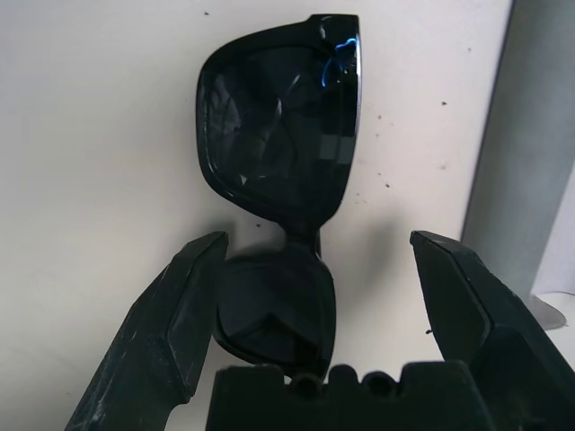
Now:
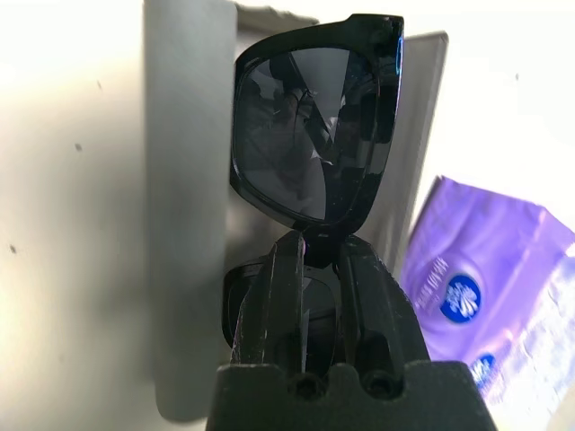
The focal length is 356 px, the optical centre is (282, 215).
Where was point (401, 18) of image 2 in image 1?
moved
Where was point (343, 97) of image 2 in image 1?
moved
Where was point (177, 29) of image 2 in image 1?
out of view
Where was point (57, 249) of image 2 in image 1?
[416, 186]
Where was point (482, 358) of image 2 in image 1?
out of view
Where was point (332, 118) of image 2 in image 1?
moved
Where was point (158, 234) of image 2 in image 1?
[504, 177]
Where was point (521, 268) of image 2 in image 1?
out of view
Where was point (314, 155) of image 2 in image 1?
moved
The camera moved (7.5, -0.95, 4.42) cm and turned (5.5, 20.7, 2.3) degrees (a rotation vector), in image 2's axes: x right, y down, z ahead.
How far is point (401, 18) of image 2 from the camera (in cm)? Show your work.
Match in image 1: it moved, so can't triangulate
Depth by eye ≈ 9.1 cm
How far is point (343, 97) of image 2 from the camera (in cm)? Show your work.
Match in image 1: it moved, so can't triangulate
Depth by eye ≈ 10.4 cm
